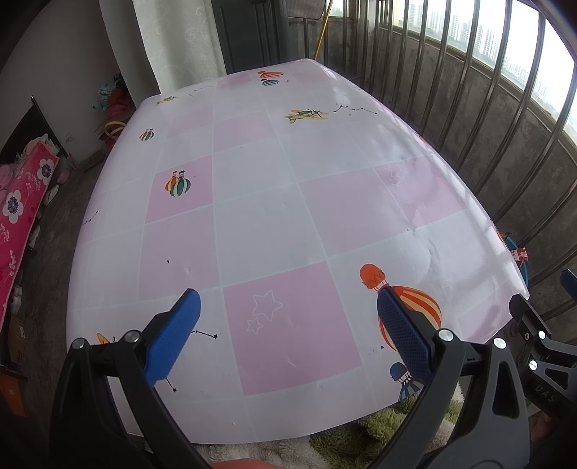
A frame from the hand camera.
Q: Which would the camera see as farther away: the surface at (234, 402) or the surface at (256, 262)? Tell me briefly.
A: the surface at (256, 262)
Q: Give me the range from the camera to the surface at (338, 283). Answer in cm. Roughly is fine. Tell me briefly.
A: I'd estimate 18 centimetres.
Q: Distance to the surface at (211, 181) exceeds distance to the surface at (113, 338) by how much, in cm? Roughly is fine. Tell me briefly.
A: The surface at (211, 181) is 11 centimetres farther back.
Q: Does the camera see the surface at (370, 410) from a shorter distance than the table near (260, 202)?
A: yep
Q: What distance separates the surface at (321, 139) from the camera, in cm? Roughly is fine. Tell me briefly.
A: Around 29 centimetres.
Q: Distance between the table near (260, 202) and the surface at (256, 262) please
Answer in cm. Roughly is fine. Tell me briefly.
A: Looks like 7 centimetres.
